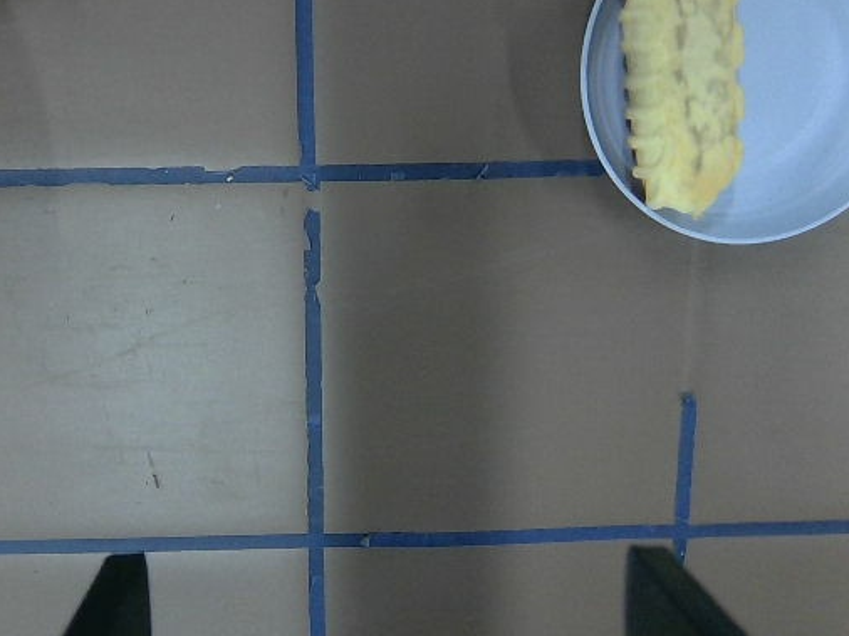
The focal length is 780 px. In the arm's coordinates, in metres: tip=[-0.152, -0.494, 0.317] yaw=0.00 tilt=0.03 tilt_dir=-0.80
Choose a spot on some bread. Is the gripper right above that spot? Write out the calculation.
Bread: at (682, 44)
Spot straight below the gripper: (332, 311)
Offset right in the image ≈ 0.190 m
Offset up in the image ≈ 0.149 m
Image right, in the arm's axes = (cos(yaw), sin(yaw)) = (cos(0.00), sin(0.00)) = (1.000, 0.000)
Image up, in the arm's axes = (-sin(yaw), cos(yaw)) = (0.000, 1.000)
Move = offset right · image right + offset up · image up = 0.190 · (1.000, 0.000) + 0.149 · (0.000, 1.000) = (0.190, 0.149) m
Goal = tip + move = (-0.152, -0.494) + (0.190, 0.149) = (0.038, -0.345) m
Length of the move = √(0.190² + 0.149²) = 0.241 m
Lined up (within 0.02 m)? 0.241 ≥ 0.02, so no
